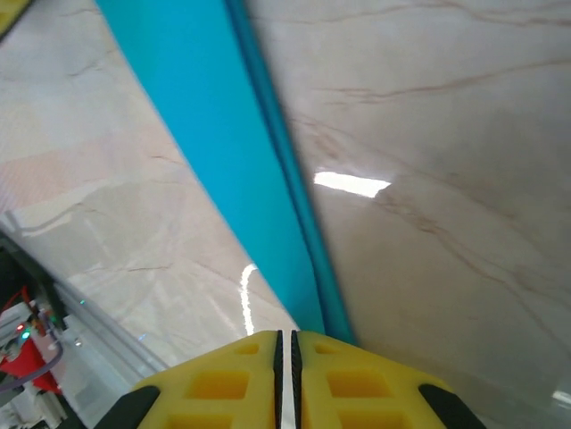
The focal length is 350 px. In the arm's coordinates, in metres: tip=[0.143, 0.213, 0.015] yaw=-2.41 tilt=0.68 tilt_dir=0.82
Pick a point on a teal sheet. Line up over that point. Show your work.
Teal sheet: pixel (191, 53)
Where the gripper would land: (308, 326)
Offset right in the image: about -0.031 m
Offset up in the image: about 0.070 m
Image right, in the arm's axes = (cos(yaw), sin(yaw)) = (cos(-2.41), sin(-2.41)) = (-0.744, -0.668)
Image up, in the arm's axes = (-sin(yaw), cos(yaw)) = (0.668, -0.744)
Move = offset right * image right + offset up * image up = -0.031 * (-0.744, -0.668) + 0.070 * (0.668, -0.744) = (0.070, -0.031) m
Goal = tip + move = (0.143, 0.213) + (0.070, -0.031) = (0.213, 0.182) m
Length of the move = sqrt(0.070^2 + (-0.031)^2) = 0.077 m
Already lined up (within 0.02 m)? 0.077 >= 0.02, so no
